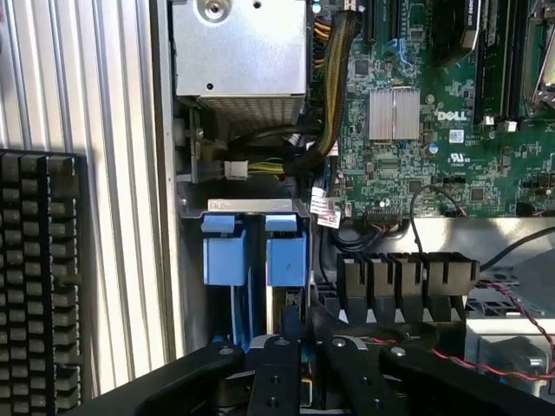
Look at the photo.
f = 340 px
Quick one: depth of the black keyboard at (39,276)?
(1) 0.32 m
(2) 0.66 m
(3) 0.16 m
1
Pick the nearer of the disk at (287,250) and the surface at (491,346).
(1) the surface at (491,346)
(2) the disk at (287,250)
2
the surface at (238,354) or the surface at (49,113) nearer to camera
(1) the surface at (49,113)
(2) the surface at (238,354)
2
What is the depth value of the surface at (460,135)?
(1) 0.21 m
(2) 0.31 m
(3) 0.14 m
2
